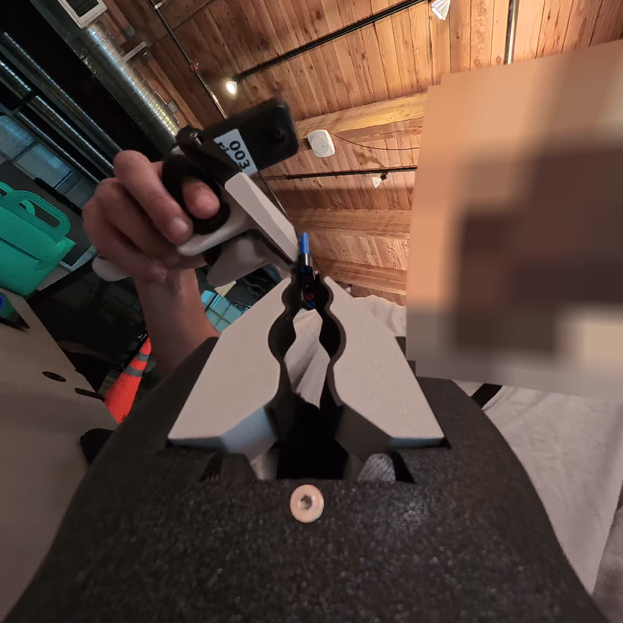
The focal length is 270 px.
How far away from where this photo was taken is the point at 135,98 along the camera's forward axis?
2.823 meters

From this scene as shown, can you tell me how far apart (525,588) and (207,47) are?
13.309 ft

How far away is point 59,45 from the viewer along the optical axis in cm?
355.6

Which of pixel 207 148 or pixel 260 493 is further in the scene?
pixel 207 148

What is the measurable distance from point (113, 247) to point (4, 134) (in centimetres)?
753.2

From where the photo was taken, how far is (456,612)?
0.038 meters

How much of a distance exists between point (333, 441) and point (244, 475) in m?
0.156

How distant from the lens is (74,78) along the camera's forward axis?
374.2cm

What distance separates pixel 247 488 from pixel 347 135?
297.6 cm

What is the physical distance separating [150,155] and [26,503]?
18.127 feet

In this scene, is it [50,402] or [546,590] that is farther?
[50,402]

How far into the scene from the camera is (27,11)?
10.905ft

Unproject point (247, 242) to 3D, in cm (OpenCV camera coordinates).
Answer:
(-4.5, -4.9, 19.3)

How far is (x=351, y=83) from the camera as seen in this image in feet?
8.128

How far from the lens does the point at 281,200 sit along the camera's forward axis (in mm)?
4488

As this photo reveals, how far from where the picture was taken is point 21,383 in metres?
0.385

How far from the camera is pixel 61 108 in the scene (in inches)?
158.13

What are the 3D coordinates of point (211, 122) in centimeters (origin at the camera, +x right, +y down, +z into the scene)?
(-136.0, -256.5, 373.0)

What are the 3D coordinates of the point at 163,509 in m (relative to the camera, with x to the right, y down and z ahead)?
(-0.026, 0.035, 0.049)

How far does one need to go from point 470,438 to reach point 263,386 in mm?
53

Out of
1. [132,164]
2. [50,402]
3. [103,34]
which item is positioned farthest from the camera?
[103,34]

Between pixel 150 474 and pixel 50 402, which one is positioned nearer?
pixel 150 474

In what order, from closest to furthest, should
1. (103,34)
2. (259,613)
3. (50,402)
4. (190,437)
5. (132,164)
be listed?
1. (259,613)
2. (190,437)
3. (132,164)
4. (50,402)
5. (103,34)
